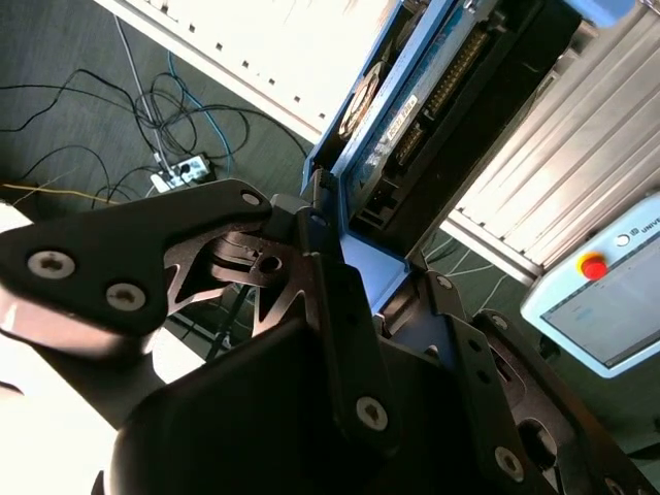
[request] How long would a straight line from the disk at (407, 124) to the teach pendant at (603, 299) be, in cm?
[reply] about 61.6 centimeters
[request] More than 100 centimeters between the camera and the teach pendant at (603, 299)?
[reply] no
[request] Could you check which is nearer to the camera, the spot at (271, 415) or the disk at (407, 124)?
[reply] the spot at (271, 415)
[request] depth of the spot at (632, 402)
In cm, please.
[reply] about 183.6 centimeters
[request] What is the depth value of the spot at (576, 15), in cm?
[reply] about 10.6 centimeters
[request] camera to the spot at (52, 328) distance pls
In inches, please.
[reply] about 2.5 inches
